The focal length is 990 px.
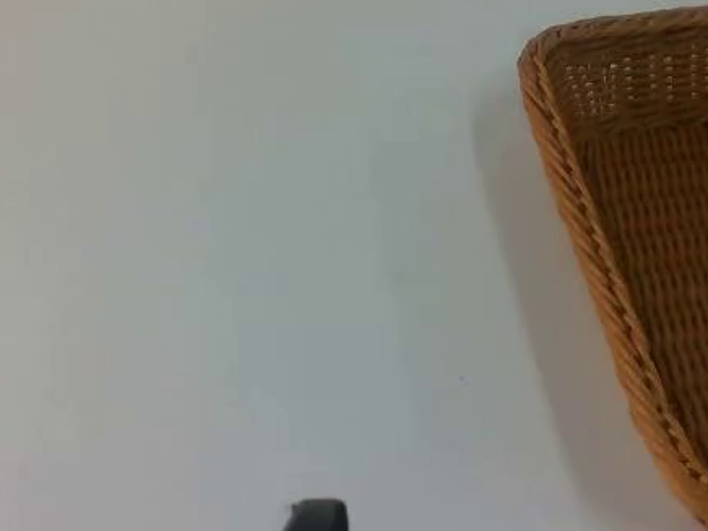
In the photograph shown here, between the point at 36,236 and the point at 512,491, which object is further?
the point at 36,236

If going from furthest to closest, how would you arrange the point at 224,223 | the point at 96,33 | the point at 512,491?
1. the point at 96,33
2. the point at 224,223
3. the point at 512,491

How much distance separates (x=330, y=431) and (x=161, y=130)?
23.9cm

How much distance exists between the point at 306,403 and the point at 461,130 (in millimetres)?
207

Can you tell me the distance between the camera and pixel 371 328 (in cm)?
49.5

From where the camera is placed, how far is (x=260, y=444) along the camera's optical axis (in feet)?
1.493

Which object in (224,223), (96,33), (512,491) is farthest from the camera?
(96,33)

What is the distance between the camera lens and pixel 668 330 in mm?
474

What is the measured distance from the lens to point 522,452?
444 mm

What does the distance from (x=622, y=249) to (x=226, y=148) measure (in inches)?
9.26

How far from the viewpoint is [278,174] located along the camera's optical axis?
22.52 inches

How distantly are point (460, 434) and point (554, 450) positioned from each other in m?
0.043

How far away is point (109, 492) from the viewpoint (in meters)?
0.443

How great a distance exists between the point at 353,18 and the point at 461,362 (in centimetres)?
28.9

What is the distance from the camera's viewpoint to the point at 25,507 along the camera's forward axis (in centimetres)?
44.1

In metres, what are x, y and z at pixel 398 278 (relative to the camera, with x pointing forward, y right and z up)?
(0.515, 0.023, -0.007)

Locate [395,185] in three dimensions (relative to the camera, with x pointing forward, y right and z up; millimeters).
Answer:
(561, 23, 45)

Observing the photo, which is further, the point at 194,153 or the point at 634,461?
the point at 194,153

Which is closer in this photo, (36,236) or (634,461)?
(634,461)

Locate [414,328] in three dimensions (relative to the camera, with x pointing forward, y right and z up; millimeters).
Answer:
(493, 30, -32)

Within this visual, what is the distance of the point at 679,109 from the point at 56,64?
1.270ft

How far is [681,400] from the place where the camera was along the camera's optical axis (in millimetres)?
449

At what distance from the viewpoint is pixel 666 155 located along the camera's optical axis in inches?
21.78
